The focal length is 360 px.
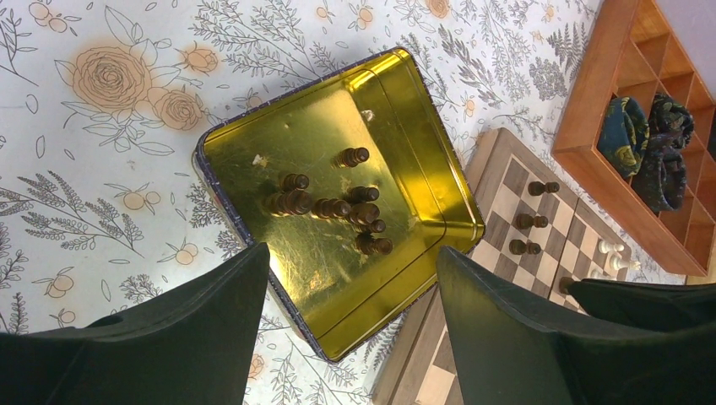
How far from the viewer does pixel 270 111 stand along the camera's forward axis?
25.7cm

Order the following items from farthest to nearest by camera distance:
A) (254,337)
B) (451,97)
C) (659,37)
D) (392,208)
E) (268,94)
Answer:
1. (659,37)
2. (451,97)
3. (392,208)
4. (268,94)
5. (254,337)

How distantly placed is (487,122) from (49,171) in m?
0.367

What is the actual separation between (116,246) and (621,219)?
581 millimetres

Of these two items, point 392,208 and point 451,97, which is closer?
point 392,208

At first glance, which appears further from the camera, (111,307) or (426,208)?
(426,208)

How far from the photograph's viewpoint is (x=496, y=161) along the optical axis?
13.93 inches

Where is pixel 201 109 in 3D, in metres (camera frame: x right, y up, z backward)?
(-0.109, 0.067, -0.248)

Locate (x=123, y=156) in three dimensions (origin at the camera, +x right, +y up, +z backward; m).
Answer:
(-0.148, 0.031, -0.226)

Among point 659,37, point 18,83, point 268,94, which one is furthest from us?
point 659,37

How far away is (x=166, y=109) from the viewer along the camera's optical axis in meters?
0.238

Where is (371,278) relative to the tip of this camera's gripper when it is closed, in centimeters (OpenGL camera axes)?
(1.2, -4.1, -15.5)

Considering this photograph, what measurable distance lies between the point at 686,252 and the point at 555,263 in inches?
10.46

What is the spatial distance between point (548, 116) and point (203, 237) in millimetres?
404

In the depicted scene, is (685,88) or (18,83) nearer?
(18,83)

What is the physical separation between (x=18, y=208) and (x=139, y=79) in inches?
3.99

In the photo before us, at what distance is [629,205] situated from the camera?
0.457 meters

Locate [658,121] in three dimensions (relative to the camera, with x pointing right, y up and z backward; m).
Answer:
(0.381, 0.108, -0.457)

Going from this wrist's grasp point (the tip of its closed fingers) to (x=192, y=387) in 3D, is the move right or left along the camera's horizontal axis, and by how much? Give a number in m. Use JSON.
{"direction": "left", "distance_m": 0.036}

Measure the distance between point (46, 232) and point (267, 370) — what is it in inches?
6.50

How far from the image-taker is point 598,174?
0.426 m

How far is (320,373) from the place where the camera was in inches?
11.24

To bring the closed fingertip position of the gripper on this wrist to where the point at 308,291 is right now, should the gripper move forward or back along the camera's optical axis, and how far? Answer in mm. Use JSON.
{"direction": "forward", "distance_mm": 127}

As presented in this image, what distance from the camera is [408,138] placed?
30.6 cm

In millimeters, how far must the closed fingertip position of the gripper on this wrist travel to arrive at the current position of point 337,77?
144

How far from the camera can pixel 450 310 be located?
0.418ft

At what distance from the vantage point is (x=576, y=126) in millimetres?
424
